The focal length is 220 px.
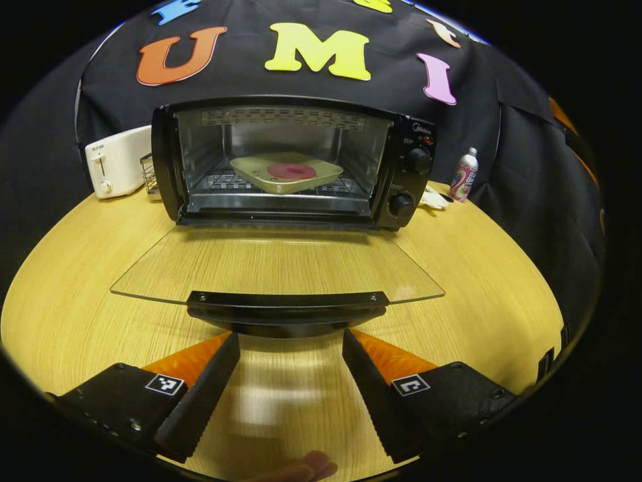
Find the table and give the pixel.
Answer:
[69, 281]

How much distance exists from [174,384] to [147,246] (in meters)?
0.246

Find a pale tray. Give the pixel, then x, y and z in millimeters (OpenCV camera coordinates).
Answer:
(285, 173), at (-49, -112, 291)

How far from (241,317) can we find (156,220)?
270mm

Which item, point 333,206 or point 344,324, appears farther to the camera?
point 333,206

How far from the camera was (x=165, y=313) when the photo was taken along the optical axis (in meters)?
0.153

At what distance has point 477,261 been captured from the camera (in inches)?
11.70

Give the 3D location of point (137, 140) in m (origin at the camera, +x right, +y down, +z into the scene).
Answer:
(-0.378, -0.252, 0.276)

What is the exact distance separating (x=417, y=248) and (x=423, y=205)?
0.184 m

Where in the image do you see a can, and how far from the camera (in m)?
[463, 175], 0.459 m

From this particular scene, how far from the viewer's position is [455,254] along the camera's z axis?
0.301 m

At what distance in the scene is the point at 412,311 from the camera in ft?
0.677

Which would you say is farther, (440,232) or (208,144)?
(440,232)

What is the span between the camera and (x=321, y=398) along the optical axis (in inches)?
4.83

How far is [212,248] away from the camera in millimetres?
236

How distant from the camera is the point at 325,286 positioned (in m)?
0.219

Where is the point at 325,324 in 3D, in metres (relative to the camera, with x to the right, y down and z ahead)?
(0.004, 0.061, 0.130)

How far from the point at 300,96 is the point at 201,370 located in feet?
0.852

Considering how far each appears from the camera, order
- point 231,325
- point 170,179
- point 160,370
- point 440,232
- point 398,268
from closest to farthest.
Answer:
point 160,370 → point 231,325 → point 170,179 → point 398,268 → point 440,232

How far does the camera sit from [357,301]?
0.134 m
